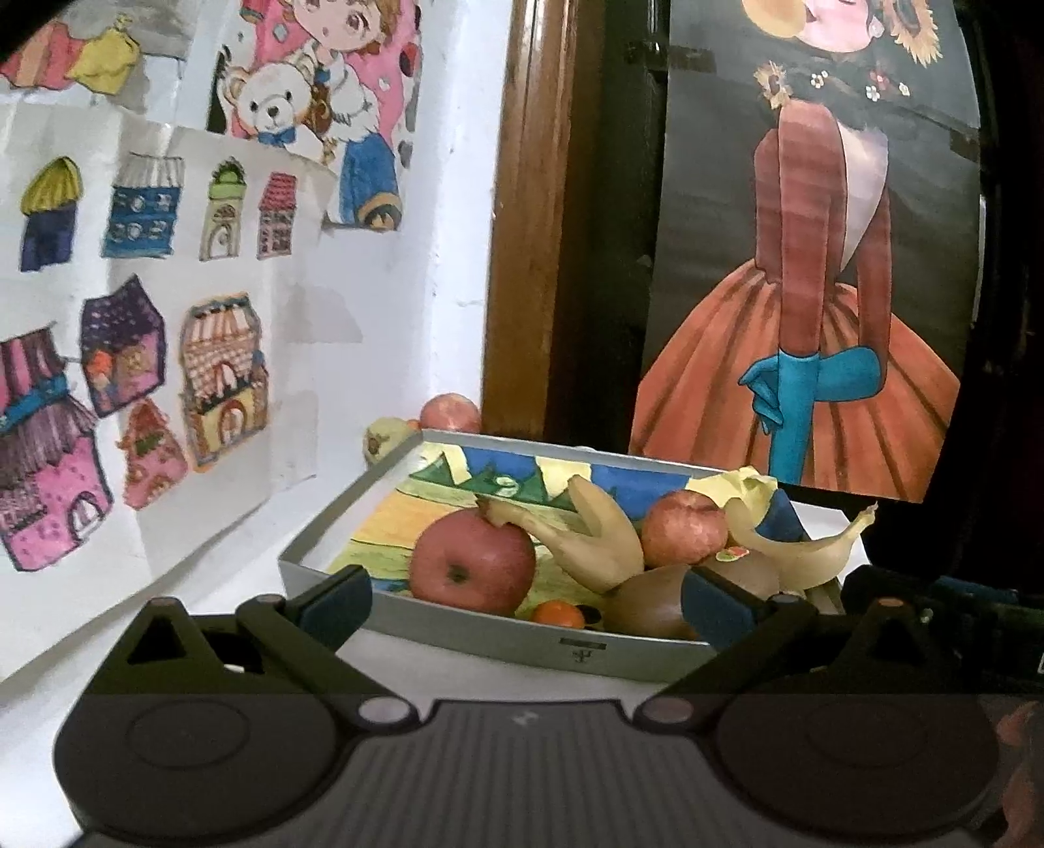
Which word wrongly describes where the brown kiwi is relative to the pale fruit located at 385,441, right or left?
Left.
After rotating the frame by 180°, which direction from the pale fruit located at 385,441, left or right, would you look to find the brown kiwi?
Left.
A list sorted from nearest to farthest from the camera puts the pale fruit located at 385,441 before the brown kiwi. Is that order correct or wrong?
Wrong.
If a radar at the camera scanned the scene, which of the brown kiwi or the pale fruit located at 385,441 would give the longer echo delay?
The pale fruit.
